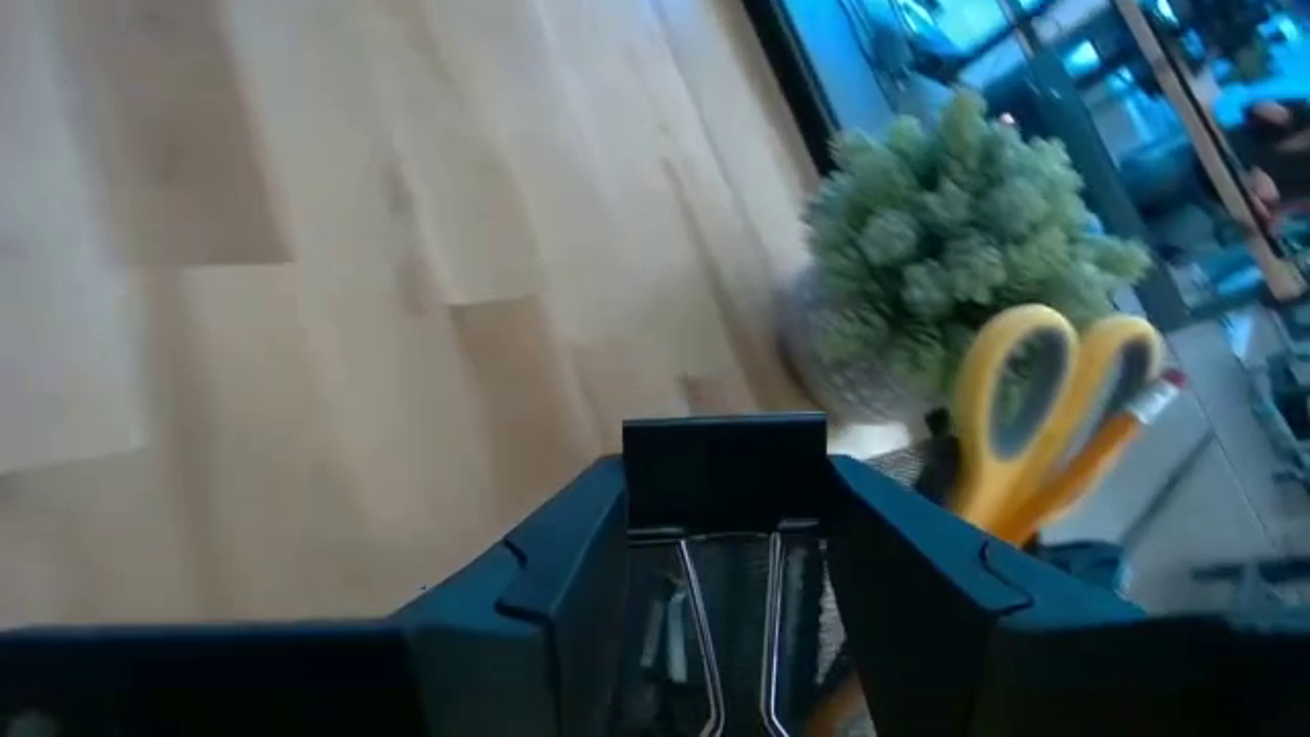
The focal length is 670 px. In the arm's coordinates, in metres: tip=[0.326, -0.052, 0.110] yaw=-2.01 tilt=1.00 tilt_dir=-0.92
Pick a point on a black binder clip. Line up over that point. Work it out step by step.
Black binder clip: at (725, 475)
Going straight down, the gripper lands at: (732, 481)
Offset right in the image ~ -0.007 m
Offset up in the image ~ -0.002 m
Image right, in the arm's axes = (cos(yaw), sin(yaw)) = (cos(-2.01), sin(-2.01)) = (-0.425, -0.905)
Image up, in the arm's axes = (-sin(yaw), cos(yaw)) = (0.905, -0.425)
Move = offset right * image right + offset up * image up = -0.007 * (-0.425, -0.905) + (-0.002) * (0.905, -0.425) = (0.001, 0.007) m
Target = tip + move = (0.326, -0.052) + (0.001, 0.007) = (0.327, -0.045) m
Distance to move = sqrt(0.001**2 + 0.007**2) = 0.007 m
Lined up to begin with (within 0.02 m)? 0.007 < 0.02, so yes
